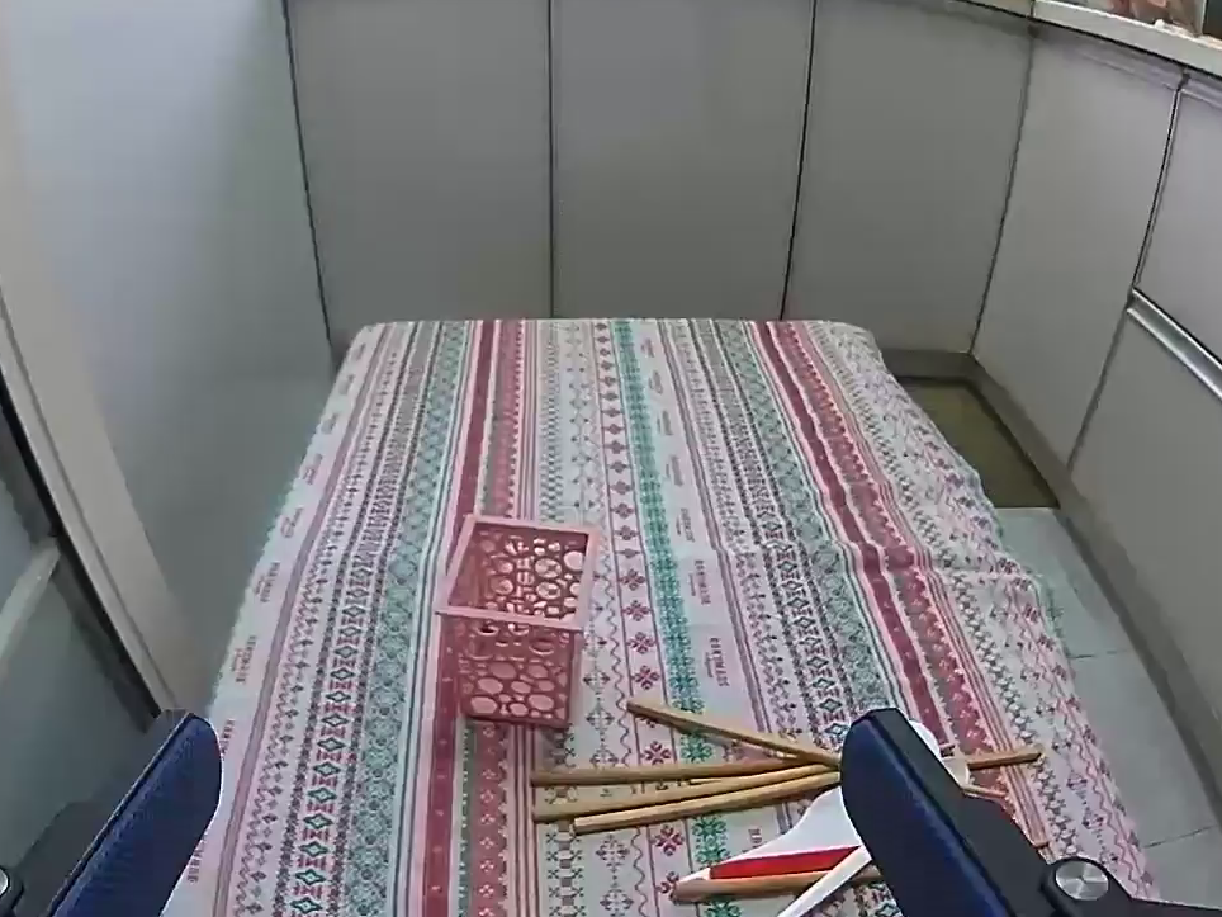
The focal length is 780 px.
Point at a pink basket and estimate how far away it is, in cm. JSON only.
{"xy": [512, 618], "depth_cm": 39.7}
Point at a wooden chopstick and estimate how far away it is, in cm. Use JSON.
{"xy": [815, 779], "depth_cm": 41.6}
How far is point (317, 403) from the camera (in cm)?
130.3
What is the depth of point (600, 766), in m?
0.44
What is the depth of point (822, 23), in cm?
98.4
